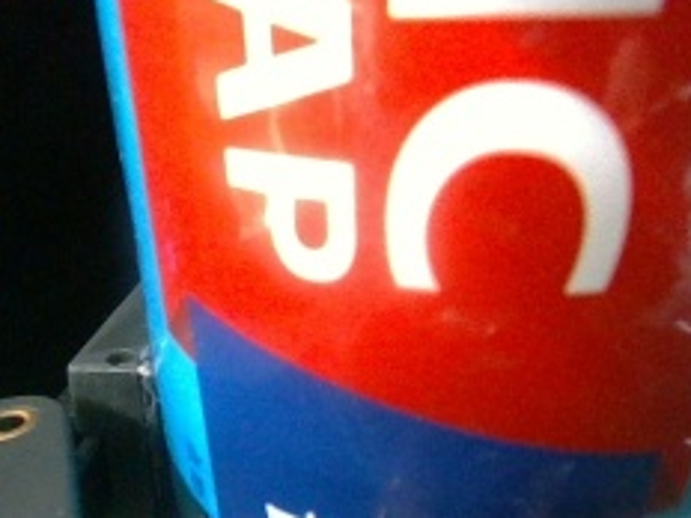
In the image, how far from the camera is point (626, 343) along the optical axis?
0.044 meters

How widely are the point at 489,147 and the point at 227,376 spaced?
2.8 cm

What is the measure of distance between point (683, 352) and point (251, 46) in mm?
36

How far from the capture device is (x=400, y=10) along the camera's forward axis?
3.4 centimetres

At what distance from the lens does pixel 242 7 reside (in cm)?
3.7

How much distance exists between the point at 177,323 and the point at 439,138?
0.093 ft

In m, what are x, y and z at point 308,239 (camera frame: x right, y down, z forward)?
(-0.002, -0.001, 0.042)

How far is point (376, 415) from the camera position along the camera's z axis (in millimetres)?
47

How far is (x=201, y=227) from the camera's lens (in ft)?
0.153

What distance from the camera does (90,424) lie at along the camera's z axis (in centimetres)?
7.4

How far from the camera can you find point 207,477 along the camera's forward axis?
0.199 feet

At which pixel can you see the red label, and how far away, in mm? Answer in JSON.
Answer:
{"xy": [495, 147], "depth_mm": 37}

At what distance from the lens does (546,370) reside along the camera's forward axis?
4.4 centimetres

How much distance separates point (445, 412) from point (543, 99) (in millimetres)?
22

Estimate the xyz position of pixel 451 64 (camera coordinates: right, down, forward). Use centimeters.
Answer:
(0.6, -1.1, 3.5)
